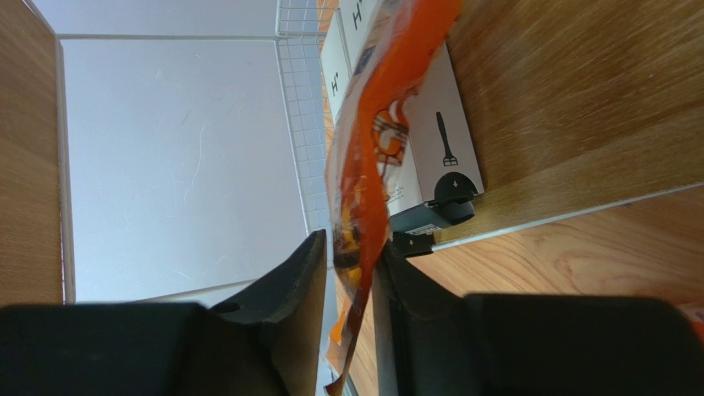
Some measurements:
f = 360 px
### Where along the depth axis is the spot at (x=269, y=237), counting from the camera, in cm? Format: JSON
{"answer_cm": 59.1}

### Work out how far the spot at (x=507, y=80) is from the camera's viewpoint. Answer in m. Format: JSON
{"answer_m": 0.155}

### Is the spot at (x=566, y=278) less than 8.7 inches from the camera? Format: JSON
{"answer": true}

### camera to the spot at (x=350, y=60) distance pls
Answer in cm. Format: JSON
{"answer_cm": 22.9}

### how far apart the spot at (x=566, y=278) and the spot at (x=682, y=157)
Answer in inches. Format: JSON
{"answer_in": 2.8}

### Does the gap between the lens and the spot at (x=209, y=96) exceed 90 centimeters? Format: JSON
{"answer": false}

